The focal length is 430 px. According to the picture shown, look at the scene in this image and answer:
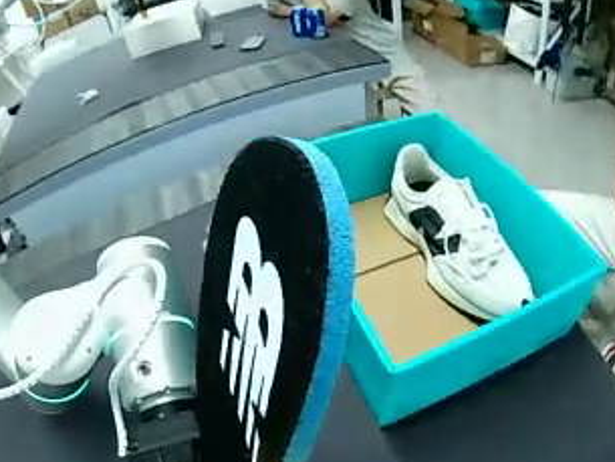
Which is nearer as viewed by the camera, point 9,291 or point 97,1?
point 9,291

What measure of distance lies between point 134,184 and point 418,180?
32.85 inches

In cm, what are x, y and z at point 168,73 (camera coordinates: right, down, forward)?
(-46.2, -57.1, 136.1)

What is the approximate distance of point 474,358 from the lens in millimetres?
396

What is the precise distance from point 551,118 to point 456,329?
8.413 ft

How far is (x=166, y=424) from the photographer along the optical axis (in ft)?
1.165

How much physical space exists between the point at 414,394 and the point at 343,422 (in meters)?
0.098

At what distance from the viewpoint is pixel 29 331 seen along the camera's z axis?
36.4cm

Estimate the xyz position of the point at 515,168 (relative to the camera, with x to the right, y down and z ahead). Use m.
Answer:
(1.092, -0.378, 2.051)

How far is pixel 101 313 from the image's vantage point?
1.347 feet

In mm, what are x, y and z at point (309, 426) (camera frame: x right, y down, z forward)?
(1, 42, 84)

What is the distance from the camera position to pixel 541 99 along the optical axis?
8.578 ft

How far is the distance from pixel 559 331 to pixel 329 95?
0.943 metres

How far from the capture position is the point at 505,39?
290.9 cm

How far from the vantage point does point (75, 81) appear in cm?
160.7

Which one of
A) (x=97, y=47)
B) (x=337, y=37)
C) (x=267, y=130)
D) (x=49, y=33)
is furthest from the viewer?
(x=49, y=33)

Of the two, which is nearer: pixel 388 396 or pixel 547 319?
pixel 388 396

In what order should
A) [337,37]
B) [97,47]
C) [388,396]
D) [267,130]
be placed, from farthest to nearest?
1. [97,47]
2. [337,37]
3. [267,130]
4. [388,396]

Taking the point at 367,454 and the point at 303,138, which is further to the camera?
the point at 303,138

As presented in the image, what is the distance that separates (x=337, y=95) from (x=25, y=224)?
990mm

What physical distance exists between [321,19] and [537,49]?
7.260 ft

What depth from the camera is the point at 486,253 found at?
0.503 m

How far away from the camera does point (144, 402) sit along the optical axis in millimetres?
374
